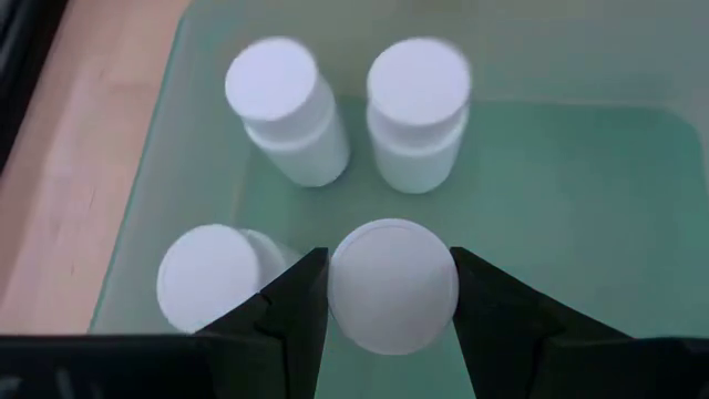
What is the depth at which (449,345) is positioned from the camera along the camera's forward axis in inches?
6.41

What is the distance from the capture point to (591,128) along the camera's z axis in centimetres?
17.9

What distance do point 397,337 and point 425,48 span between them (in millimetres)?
94

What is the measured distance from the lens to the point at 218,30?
0.24m

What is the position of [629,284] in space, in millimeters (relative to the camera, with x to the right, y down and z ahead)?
(121, 36, 158)

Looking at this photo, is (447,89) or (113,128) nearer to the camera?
(447,89)

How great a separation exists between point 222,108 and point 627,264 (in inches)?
9.01

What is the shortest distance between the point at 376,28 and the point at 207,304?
0.18 meters

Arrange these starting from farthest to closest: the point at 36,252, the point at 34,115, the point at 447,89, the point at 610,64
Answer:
the point at 34,115 → the point at 36,252 → the point at 610,64 → the point at 447,89

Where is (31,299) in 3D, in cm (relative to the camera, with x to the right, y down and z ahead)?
(-18.5, 5.5, 20.2)

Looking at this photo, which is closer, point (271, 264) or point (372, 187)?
point (271, 264)

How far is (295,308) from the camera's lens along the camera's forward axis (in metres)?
0.07

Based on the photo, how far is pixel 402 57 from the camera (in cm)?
12.4

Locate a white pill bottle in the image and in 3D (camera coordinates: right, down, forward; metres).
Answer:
(390, 282), at (0.009, 0.021, 0.095)

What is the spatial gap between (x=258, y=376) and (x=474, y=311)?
0.06 metres

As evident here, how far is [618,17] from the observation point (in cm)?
19.5

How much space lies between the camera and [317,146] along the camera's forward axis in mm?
152

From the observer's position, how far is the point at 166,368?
0.04 m
